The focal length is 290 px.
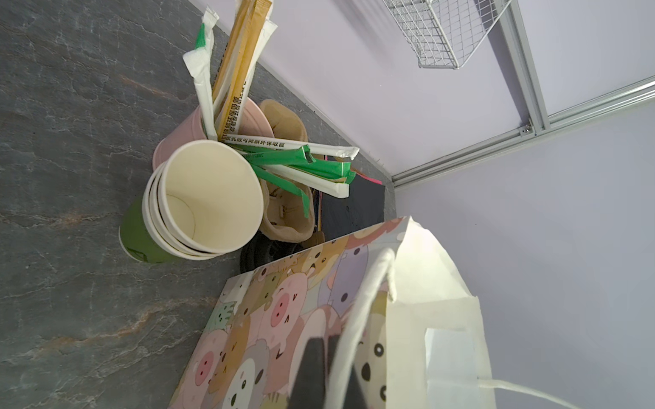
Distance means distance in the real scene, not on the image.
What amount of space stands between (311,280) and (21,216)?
25.5 centimetres

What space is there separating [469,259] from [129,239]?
2.343 feet

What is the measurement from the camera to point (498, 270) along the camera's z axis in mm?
684

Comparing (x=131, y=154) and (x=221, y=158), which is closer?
(x=221, y=158)

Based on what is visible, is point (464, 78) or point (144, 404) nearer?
point (144, 404)

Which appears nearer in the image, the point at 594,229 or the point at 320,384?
the point at 320,384

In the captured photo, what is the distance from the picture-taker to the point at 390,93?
0.65 m

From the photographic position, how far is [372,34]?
531 millimetres

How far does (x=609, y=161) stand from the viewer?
24.77 inches

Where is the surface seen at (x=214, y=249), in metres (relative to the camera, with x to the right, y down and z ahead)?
(-0.088, 0.032, 0.221)

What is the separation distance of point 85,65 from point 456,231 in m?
0.79

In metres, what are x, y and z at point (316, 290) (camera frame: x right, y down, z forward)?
(-0.008, 0.055, 0.198)

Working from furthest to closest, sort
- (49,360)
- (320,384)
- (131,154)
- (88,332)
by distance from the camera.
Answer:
1. (131,154)
2. (88,332)
3. (49,360)
4. (320,384)

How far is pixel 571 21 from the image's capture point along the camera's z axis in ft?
1.66

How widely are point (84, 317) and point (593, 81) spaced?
3.016 ft

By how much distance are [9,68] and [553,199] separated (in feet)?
3.00

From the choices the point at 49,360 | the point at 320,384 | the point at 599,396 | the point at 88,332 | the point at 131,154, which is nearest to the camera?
the point at 320,384

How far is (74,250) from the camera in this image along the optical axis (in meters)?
0.26

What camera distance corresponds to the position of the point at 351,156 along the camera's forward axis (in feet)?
0.94

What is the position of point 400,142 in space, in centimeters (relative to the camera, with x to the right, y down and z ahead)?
(20.2, -16.2, 79.8)

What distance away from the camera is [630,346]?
0.53 m

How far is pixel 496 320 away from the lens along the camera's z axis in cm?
65.4

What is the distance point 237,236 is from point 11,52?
0.896 ft
